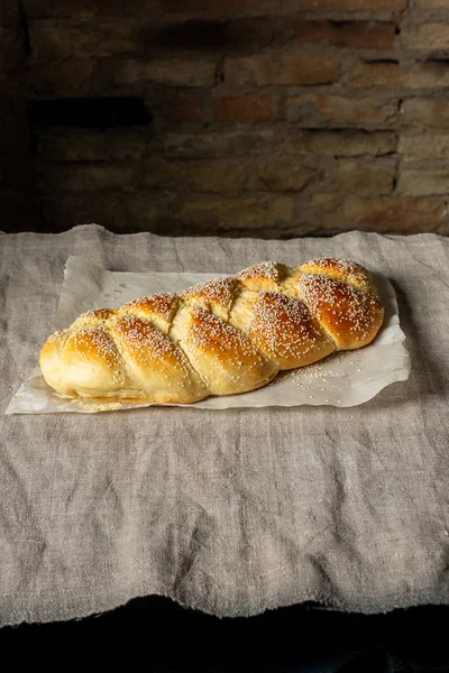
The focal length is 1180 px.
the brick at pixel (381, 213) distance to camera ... 2.1 meters
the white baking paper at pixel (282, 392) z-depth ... 1.3 meters
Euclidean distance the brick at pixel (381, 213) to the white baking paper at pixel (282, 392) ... 0.9 meters
